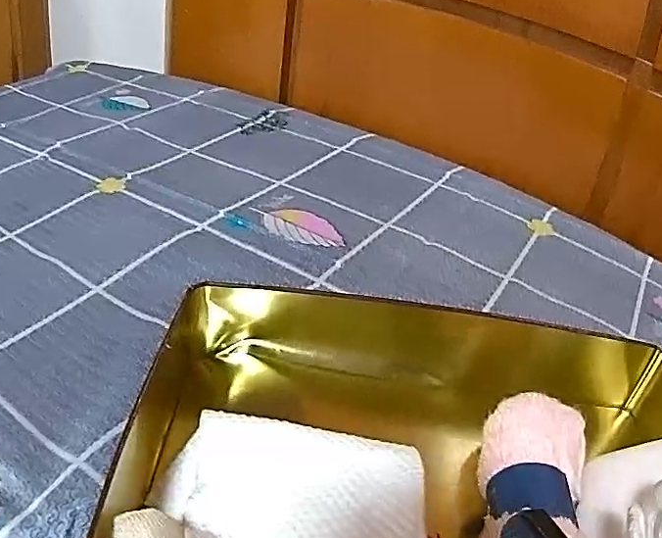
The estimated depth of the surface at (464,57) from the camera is 0.587 metres.
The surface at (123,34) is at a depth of 1.555 metres.
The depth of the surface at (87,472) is 0.248 metres.
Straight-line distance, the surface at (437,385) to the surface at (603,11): 0.400 metres.
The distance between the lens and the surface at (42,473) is 0.243 metres.
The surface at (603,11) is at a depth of 0.489 metres.
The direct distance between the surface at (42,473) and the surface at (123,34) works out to 1.585 metres.
